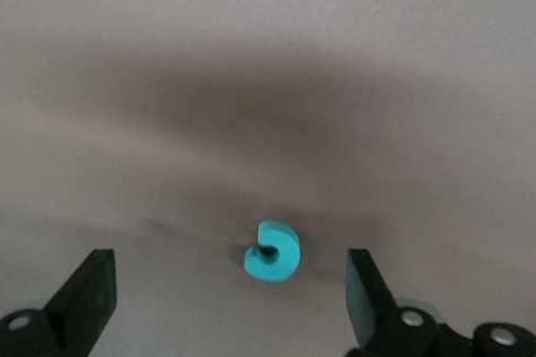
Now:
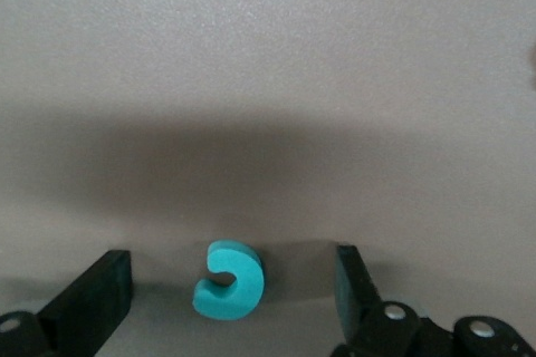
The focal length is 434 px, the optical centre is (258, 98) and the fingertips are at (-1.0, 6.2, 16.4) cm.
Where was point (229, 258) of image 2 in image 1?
[275, 236]
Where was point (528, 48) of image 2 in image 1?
out of view
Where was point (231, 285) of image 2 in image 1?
[275, 254]
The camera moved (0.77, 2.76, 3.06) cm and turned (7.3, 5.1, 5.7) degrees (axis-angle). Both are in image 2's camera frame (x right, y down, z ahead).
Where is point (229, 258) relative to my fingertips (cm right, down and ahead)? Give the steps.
Match in image 1: (275, 236)
Lens distortion: small
Without the rotation = (275, 236) rotated by (-7.3, -5.1, -5.7) degrees = (253, 299)
Shift in y = 299 - 258 = 41 px
Pixels from centre = 299 - 98 = 201 px
Depth = (focal length * move down - pixels from centre * move ahead) / shift = (434 * 2.76 - 201 * 3.06) / 41 = (1197.84 - 615.06) / 41 = 582.78 / 41 = 14.2 cm
Right of the camera = (x - centre x) * depth / focal length = (229 - 258) * 14.2 / 434 = -0.9 cm
Down from the camera = (y - centre y) * depth / focal length = (258 - 98) * 14.2 / 434 = 5.2 cm
From the fingertips = (right, down, depth) - fingertips = (-0.9, 5.2, 14.2) - (-1.0, 6.2, 16.4) = (0.1, -1.0, -2.2) cm
Between the fingers? maybe
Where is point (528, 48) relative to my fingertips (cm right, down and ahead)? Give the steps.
Match in image 1: out of view, so can't triangulate
Depth by eye: about 15.0 cm
Right of the camera: about 9.5 cm
Down from the camera: about -1.8 cm
From the fingertips = (right, down, depth) - fingertips = (9.5, -1.8, 15.0) - (-1.0, 6.2, 16.4) = (10.5, -8.0, -1.4) cm
Between the fingers? no
